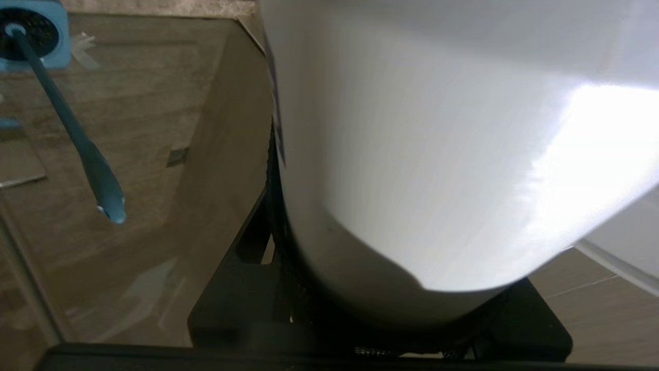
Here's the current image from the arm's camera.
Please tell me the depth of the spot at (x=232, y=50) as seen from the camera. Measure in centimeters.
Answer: Around 75.3 centimeters.
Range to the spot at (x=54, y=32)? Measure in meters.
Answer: Around 0.427 meters.
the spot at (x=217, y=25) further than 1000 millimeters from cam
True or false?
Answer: False.
